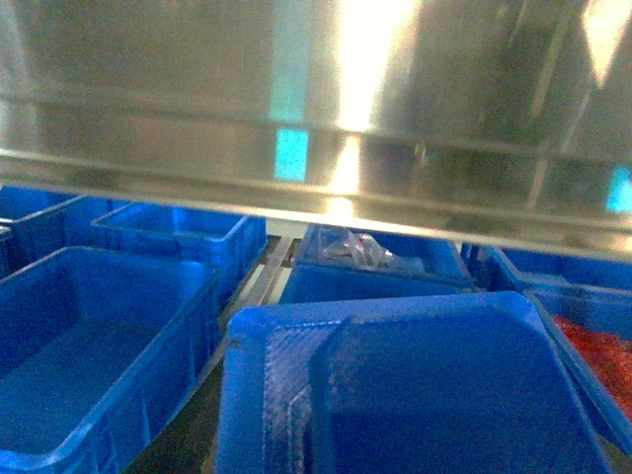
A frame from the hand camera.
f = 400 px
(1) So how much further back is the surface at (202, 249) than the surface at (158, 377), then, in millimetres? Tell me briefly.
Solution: Around 338 mm, I think.
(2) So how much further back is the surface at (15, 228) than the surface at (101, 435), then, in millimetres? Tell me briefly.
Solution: Around 445 mm, I think.
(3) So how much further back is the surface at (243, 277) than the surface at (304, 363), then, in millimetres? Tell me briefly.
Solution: Around 896 mm, I think.
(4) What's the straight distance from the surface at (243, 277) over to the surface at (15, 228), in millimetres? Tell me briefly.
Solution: Approximately 506 mm.
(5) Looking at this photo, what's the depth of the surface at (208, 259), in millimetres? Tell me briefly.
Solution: Around 875 mm.
